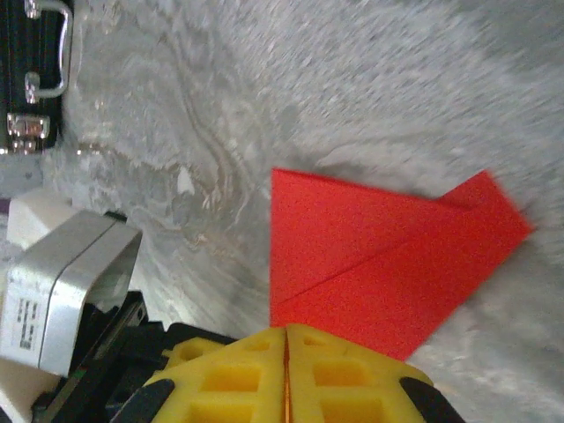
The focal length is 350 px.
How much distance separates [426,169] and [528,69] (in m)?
0.034

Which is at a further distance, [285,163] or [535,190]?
[285,163]

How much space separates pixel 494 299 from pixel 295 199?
0.072m

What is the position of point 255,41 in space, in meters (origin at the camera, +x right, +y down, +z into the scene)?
(-0.012, -0.076, 0.152)

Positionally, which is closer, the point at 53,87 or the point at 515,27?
the point at 515,27

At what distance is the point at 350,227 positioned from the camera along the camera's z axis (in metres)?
0.119

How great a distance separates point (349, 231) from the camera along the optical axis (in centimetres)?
11.9

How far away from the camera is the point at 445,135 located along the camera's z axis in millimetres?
98

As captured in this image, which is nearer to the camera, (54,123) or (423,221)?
(423,221)

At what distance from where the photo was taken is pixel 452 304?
9.8 centimetres

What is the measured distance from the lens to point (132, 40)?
24.7cm

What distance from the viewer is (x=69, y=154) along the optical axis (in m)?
0.426

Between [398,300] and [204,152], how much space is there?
133mm

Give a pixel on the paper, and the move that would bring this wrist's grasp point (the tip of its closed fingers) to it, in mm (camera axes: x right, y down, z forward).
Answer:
[370,264], offset (28, -18, 21)

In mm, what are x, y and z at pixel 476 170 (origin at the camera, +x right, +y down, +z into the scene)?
(53, -11, 93)

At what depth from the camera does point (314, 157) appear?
0.442 ft

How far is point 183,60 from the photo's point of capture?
0.653 ft
